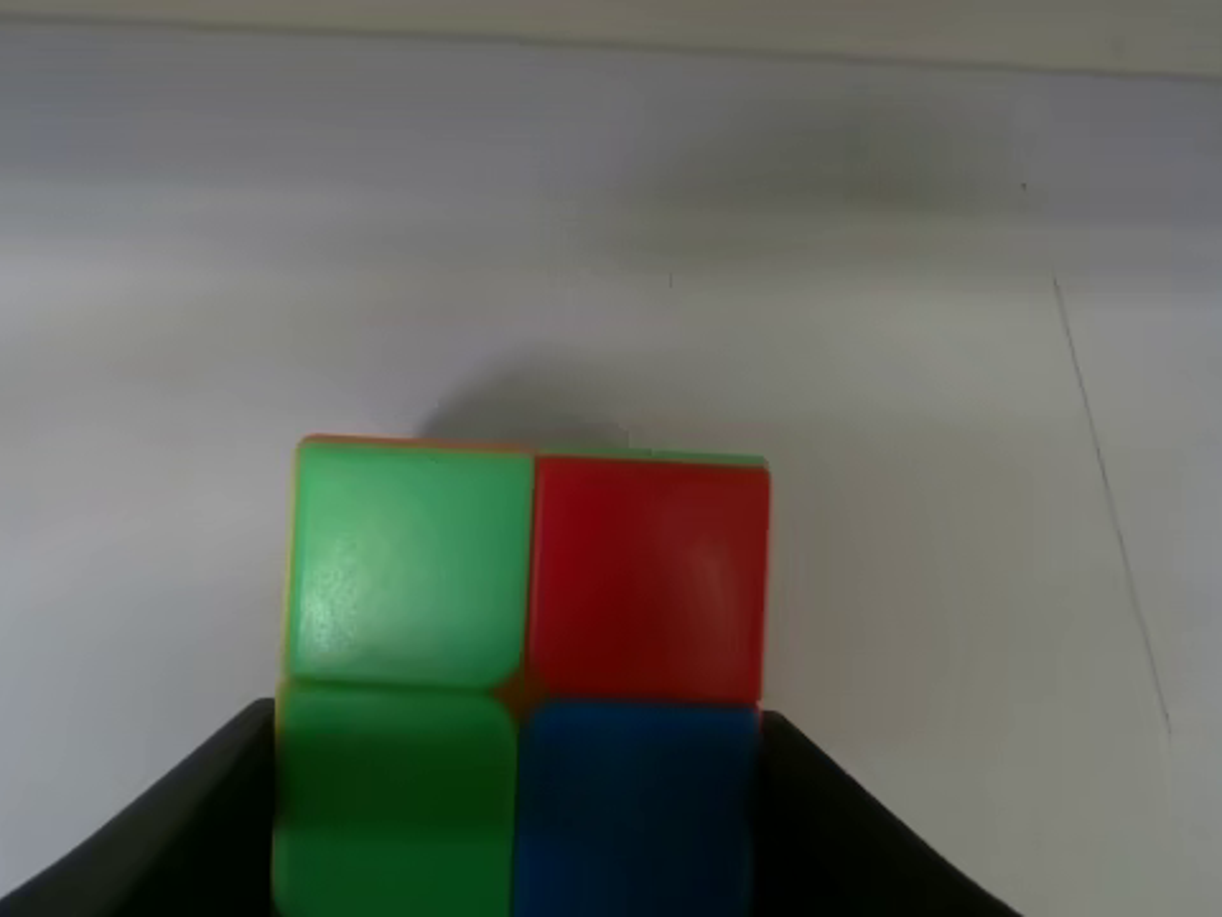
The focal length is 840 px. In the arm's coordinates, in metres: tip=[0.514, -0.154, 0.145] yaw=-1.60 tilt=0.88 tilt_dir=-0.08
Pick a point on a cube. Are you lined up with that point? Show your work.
Cube: at (520, 666)
Where the gripper would land if lowered vertically: (517, 722)
Offset right in the image ≈ -0.001 m
Offset up in the image ≈ 0.004 m
Image right, in the arm's axes = (cos(yaw), sin(yaw)) = (cos(-1.60), sin(-1.60)) = (-0.029, -1.000)
Image up, in the arm's axes = (-sin(yaw), cos(yaw)) = (1.000, -0.029)
Move = offset right · image right + offset up · image up = -0.001 · (-0.029, -1.000) + 0.004 · (1.000, -0.029) = (0.004, 0.001) m
Target = tip + move = (0.514, -0.154) + (0.004, 0.001) = (0.518, -0.153) m
Length of the move = √(0.004² + 0.001²) = 0.004 m
Lined up (within 0.02 m)? 0.004 < 0.02, so yes
